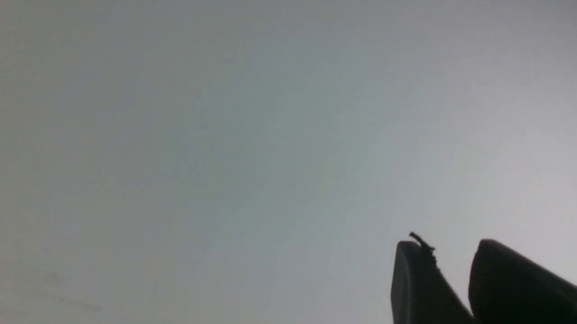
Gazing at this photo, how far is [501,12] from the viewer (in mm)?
567

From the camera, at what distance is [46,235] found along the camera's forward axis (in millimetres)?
579

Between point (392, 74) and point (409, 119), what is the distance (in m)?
0.069

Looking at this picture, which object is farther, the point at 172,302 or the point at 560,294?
the point at 172,302

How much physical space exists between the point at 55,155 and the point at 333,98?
0.394 m

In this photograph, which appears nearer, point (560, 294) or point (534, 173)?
point (560, 294)

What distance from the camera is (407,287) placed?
3.82 inches

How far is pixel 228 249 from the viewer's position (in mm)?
600

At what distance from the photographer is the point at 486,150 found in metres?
0.601

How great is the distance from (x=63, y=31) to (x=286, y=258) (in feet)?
1.431

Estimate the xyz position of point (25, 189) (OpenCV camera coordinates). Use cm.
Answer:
(-36.9, 3.1, 56.8)

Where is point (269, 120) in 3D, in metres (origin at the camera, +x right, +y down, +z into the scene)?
(-0.030, -0.066, 0.574)

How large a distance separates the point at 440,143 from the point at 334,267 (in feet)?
0.791

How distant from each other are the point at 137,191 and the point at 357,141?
1.056 feet

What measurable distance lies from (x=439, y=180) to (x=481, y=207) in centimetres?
7.8

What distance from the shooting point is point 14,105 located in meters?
0.551

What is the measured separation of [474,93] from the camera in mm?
586

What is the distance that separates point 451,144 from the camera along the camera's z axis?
59.6 centimetres

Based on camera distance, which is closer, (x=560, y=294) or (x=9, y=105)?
(x=560, y=294)

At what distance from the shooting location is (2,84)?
545 mm

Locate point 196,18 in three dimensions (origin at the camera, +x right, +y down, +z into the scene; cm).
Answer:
(-12.6, -19.9, 54.6)
